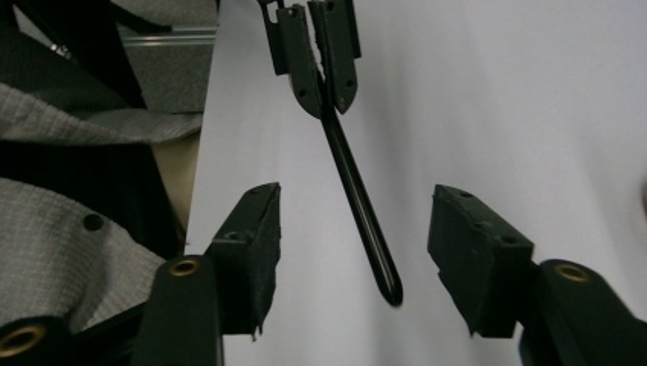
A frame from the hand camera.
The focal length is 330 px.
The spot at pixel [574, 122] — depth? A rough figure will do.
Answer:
25 cm
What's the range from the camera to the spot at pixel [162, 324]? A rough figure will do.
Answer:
6 cm
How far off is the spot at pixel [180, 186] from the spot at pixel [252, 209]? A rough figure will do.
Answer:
29 cm
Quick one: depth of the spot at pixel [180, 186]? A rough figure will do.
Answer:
35 cm
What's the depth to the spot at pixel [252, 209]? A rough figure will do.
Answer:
9 cm
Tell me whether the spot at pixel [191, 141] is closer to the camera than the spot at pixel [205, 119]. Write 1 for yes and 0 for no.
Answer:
0
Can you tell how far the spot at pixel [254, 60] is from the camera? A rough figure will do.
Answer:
28 cm
